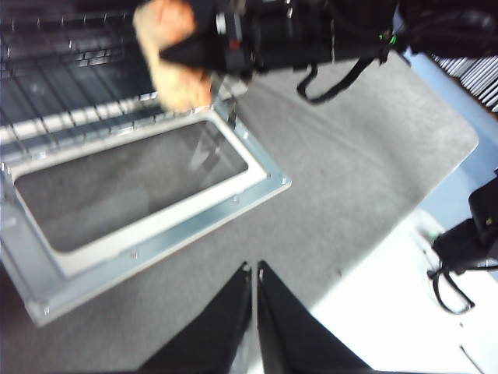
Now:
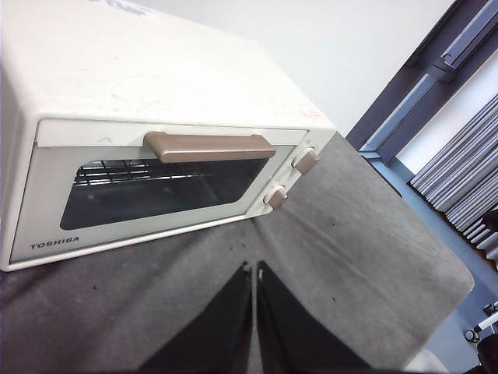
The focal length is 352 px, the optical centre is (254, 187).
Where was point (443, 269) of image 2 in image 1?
[444, 131]
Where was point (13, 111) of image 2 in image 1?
out of view
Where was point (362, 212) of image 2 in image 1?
[356, 81]
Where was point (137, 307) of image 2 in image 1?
[110, 199]
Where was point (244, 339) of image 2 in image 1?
on the gripper
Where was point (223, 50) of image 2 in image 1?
out of view
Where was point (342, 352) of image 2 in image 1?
on the gripper
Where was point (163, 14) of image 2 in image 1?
out of view
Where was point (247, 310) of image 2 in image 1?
on the gripper
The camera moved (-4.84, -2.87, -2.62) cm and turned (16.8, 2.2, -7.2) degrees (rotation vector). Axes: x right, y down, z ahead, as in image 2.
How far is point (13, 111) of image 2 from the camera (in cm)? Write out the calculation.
Same point in image 1: out of view, so can't triangulate
Depth by eye ≈ 22.8 cm
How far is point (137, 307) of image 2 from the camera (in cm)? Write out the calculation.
Same point in image 1: (110, 199)
Lens distortion: small
With the camera's turn undone = (110, 199) rotated by (-16.8, -2.2, 7.2) degrees = (79, 286)
Disparity in x = 79 - 137 = -58 px
Pixels from centre = 79 - 254 = -175 px
Depth = (focal length × move right - pixels from centre × move ahead) / disparity = (352 × (-4.84) - (-175) × (-2.62)) / (-58) = (-1703.68 - 458.5) / (-58) = -2162.18 / (-58) = 37.3 cm
